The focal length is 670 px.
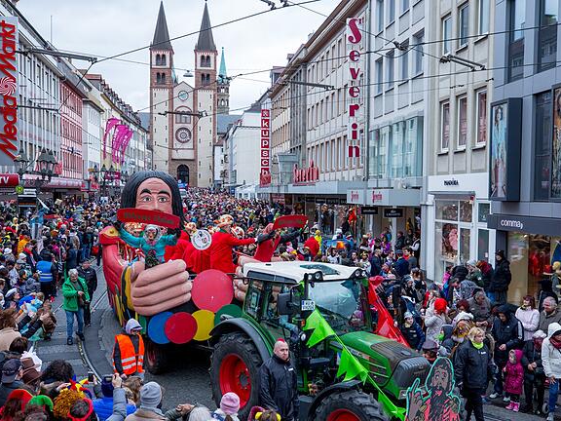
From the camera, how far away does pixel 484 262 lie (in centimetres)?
1677

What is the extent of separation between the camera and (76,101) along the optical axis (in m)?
65.9

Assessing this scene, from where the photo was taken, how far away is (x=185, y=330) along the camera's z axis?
10298mm

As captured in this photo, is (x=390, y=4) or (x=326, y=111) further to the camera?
(x=326, y=111)

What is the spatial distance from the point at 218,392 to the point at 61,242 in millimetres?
13807

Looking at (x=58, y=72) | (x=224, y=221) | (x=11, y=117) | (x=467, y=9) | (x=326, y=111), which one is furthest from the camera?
(x=58, y=72)

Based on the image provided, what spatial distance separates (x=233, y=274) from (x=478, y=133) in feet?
37.2

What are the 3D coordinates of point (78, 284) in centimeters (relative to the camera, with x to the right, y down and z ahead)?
(-406, 148, 1345)

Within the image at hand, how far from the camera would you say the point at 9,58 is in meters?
33.0

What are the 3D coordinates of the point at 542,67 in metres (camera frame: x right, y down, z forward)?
(6.14, -3.34, 15.57)

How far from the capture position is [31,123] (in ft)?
149

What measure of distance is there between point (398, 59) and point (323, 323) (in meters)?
20.6

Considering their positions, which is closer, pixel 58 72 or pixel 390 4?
pixel 390 4

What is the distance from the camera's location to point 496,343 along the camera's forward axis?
1026 cm

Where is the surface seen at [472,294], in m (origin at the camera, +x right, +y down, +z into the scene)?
(3.80, 1.66, 13.15)

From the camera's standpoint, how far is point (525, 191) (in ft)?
53.5

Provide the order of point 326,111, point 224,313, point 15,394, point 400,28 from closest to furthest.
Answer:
point 15,394 → point 224,313 → point 400,28 → point 326,111

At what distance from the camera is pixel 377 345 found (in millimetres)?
7572

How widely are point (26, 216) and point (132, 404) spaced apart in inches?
1172

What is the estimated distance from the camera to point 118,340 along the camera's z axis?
8.32m

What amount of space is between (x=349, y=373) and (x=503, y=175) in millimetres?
11057

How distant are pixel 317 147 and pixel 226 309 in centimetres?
3371

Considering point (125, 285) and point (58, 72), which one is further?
point (58, 72)
